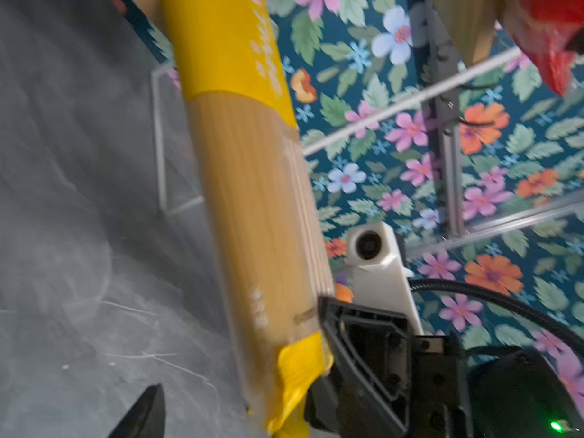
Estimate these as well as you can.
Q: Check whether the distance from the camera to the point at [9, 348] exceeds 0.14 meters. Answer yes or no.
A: yes
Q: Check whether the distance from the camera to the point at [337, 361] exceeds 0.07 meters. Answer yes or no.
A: yes
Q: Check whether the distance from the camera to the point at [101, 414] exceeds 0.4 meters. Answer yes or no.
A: no
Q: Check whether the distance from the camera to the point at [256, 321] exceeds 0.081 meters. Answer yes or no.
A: yes
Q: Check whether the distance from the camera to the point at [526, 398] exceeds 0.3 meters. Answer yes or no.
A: no
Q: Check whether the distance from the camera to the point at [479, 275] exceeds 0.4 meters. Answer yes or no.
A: yes
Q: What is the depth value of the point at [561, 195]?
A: 0.883 meters
